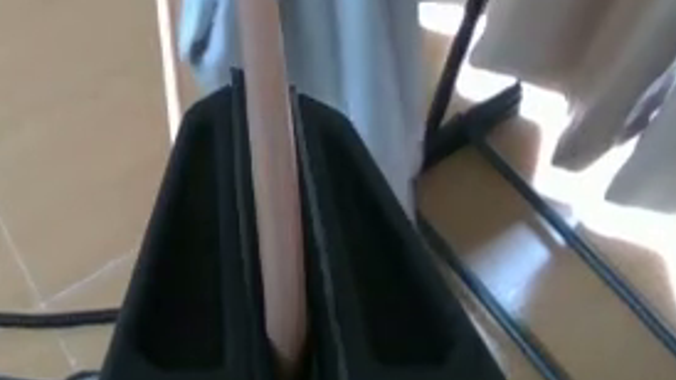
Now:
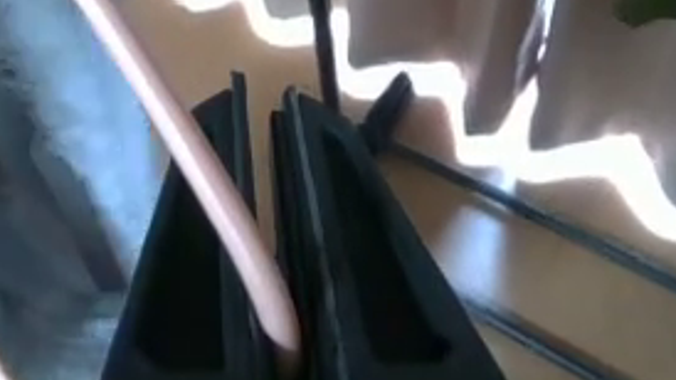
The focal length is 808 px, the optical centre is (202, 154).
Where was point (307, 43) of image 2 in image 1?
[448, 33]
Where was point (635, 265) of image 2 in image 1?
[662, 334]
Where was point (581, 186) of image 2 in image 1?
[635, 252]
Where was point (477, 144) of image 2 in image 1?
[557, 176]
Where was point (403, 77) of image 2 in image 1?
[516, 89]
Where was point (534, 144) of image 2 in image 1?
[610, 195]
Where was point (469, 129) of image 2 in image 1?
[556, 160]
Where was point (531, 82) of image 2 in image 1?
[634, 135]
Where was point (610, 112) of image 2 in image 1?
out of view
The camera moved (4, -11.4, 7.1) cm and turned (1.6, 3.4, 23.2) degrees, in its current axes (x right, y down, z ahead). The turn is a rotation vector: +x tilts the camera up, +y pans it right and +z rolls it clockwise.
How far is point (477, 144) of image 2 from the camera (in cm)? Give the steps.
Match in image 1: (557, 176)
Lens distortion: small
Without the rotation = (557, 176) rotated by (-1.6, -3.4, -23.2) degrees = (487, 68)
Shift in y = 68 − 144 = -76 px
Pixels from centre = 68 − 154 = -86 px
Depth = (focal length × move down − pixels from centre × move ahead) ÷ shift = (808 × (-11.4) − (-86) × 7.1) ÷ (-76) = (-9211.2 − (-610.6)) ÷ (-76) = -8600.6 ÷ (-76) = 113.2 cm
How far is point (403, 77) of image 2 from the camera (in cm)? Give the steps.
Match in image 1: (516, 89)
Lens distortion: small
Without the rotation = (516, 89) rotated by (-1.6, -3.4, -23.2) degrees = (417, 6)
Shift in y = 6 − 77 = -71 px
Pixels from centre = 6 − 154 = -148 px
Depth = (focal length × move down − pixels from centre × move ahead) ÷ shift = (808 × (-11.4) − (-148) × 7.1) ÷ (-71) = (-9211.2 − (-1050.8)) ÷ (-71) = -8160.4 ÷ (-71) = 114.9 cm
